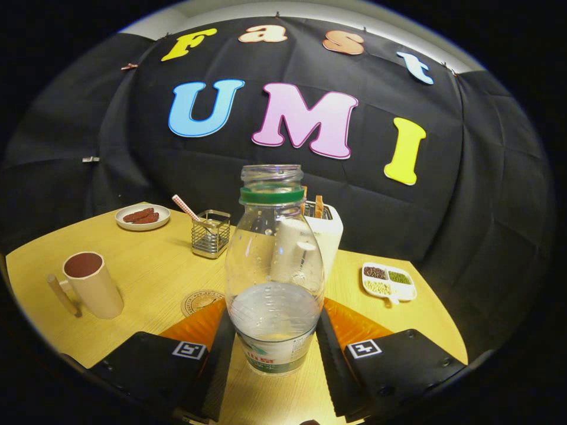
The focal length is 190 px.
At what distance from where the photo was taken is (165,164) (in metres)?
0.701

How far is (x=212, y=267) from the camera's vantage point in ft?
1.267

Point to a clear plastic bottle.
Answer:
[273,277]

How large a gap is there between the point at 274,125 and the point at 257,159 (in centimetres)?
15.1

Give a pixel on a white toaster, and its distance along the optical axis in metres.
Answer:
(323, 233), 0.310 metres

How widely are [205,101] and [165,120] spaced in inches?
8.57

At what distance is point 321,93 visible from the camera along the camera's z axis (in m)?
0.570

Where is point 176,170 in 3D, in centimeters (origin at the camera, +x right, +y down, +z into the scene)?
(-43.9, -20.3, 70.2)

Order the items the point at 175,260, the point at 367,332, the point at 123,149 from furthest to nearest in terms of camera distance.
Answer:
the point at 123,149, the point at 175,260, the point at 367,332

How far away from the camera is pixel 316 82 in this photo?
56.1 cm

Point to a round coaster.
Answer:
[199,302]

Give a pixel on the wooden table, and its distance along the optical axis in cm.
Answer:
(153, 277), 30.8 cm

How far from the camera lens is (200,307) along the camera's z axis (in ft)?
0.816

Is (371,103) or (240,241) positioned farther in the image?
(371,103)

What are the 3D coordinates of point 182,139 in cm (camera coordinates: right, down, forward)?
(-41.0, -34.9, 66.4)

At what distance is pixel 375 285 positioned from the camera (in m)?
0.371

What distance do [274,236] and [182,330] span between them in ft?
0.275

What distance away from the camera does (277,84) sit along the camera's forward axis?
1.884 ft

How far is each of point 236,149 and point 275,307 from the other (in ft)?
2.176

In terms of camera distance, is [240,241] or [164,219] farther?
[164,219]

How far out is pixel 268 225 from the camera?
0.090m

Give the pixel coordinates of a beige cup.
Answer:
(93,285)

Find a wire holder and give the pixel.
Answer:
[211, 234]
